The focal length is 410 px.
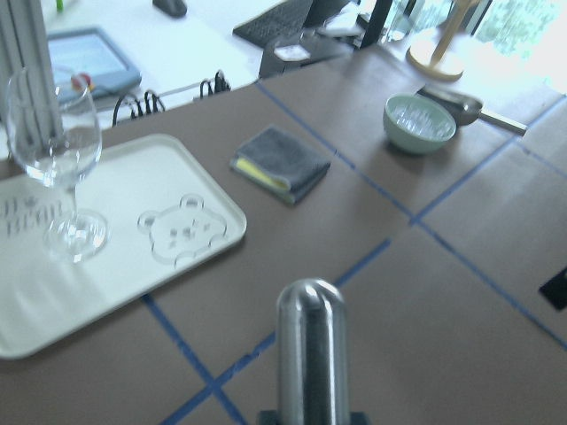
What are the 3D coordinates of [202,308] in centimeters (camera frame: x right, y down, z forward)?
(-9.0, 10.3, 45.5)

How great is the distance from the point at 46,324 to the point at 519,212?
69.9 centimetres

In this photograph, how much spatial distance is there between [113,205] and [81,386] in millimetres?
219

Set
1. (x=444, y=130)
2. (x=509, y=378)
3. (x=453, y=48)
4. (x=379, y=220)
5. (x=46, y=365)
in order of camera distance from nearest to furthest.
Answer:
(x=46, y=365), (x=509, y=378), (x=379, y=220), (x=444, y=130), (x=453, y=48)

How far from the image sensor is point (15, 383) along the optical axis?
368 millimetres

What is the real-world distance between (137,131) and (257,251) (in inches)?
10.40

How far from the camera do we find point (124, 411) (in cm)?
37.3

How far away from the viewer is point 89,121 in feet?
1.279

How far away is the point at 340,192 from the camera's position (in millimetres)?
626

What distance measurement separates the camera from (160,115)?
63.8 cm

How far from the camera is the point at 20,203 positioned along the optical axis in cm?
48.7

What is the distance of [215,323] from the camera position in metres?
0.448

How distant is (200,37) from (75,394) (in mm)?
870

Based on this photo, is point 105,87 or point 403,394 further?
point 105,87

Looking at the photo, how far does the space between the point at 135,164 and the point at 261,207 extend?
18.3 centimetres

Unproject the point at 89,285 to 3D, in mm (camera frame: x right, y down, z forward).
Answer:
(-208, 76, 441)

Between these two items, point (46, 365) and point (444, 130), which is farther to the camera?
point (444, 130)

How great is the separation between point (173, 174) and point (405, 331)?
0.365 metres

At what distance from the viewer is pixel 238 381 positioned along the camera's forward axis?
0.413 metres

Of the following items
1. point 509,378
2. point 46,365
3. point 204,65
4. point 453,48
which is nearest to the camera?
point 46,365

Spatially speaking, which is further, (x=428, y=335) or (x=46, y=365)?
(x=428, y=335)

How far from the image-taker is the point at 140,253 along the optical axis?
47.9cm

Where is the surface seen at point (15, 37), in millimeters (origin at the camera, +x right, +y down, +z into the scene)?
(-283, -188, 432)
